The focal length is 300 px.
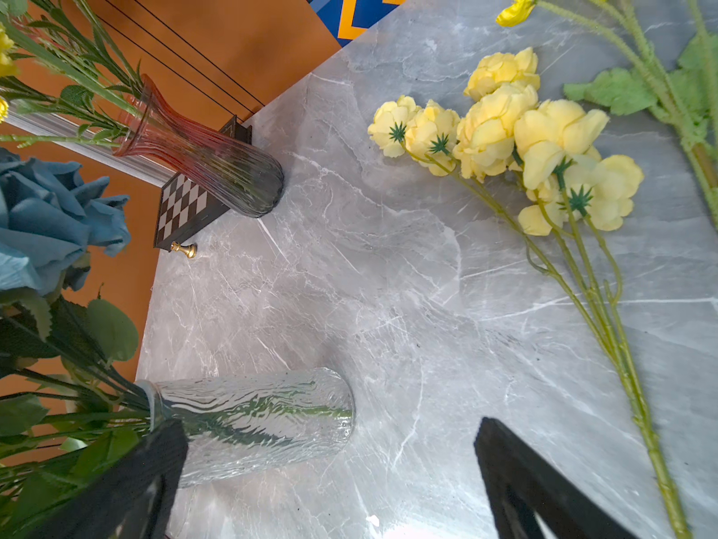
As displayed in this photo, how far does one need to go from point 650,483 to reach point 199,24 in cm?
69.9

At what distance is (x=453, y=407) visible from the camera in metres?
0.272

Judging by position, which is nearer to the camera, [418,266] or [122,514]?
[122,514]

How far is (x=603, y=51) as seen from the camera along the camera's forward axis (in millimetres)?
267

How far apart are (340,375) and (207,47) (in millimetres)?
545

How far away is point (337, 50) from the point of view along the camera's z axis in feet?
1.650

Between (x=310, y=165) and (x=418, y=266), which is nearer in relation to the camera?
(x=418, y=266)

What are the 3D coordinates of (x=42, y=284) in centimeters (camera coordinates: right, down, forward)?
(-15.0, 0.7, 12.8)

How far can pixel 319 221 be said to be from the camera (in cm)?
41.9

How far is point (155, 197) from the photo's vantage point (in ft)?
2.569

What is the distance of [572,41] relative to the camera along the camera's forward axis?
28.3 centimetres

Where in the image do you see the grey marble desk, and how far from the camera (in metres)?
(375, 280), 0.344 metres

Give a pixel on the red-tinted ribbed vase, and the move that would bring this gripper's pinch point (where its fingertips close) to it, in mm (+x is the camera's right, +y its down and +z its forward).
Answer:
[207,154], offset (-201, -197, 298)

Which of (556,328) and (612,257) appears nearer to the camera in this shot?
(612,257)

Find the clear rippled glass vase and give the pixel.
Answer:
(263, 420)

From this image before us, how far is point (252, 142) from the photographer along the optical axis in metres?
0.578

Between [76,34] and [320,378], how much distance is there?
386 millimetres

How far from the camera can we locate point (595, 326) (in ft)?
0.746

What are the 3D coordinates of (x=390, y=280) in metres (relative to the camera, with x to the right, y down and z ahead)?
(0.032, 0.011, 0.334)

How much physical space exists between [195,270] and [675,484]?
0.667 meters
